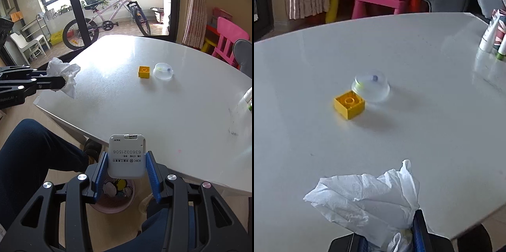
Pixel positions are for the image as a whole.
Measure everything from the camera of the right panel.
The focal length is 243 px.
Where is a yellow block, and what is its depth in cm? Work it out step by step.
Position in the image: (349, 105)
Opposite edges: (336, 111), (361, 98)
Size in pixels = √((361 − 336)² + (111 − 98)²) = 28 px
Physical size ≈ 4.1 cm
Depth = focal length × physical size ÷ size in pixels = 243 × 4.1 ÷ 28 = 35.6 cm
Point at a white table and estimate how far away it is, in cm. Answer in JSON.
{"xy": [268, 136], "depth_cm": 31.1}
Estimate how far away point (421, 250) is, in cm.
8.8
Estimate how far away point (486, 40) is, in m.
0.49
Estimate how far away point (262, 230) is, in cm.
23.7
